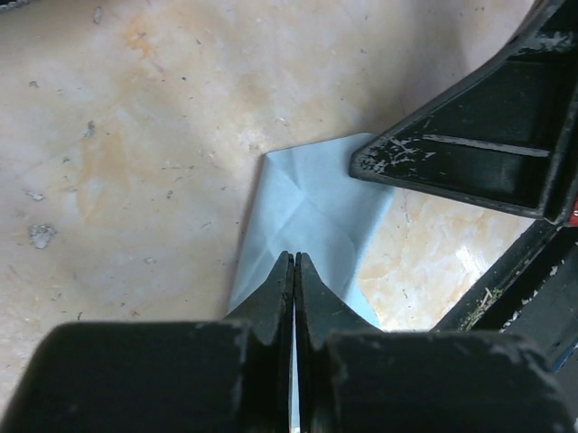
What depth would a depth sensor at the camera report for pixel (x=41, y=249)?
=> 13.0 cm
pixel (x=487, y=320) or pixel (x=162, y=254) nearer to camera
=> Pixel (x=162, y=254)
What's the distance from my viewpoint to pixel (x=429, y=143)?
=> 15.2 cm
Pixel (x=547, y=107) is how far from the camera?
=> 13.3 cm
Along the viewing direction, how far away is pixel (x=226, y=217)?
=> 15.7 cm
Estimate the distance between the camera and pixel (x=125, y=267).
=> 14.2 cm
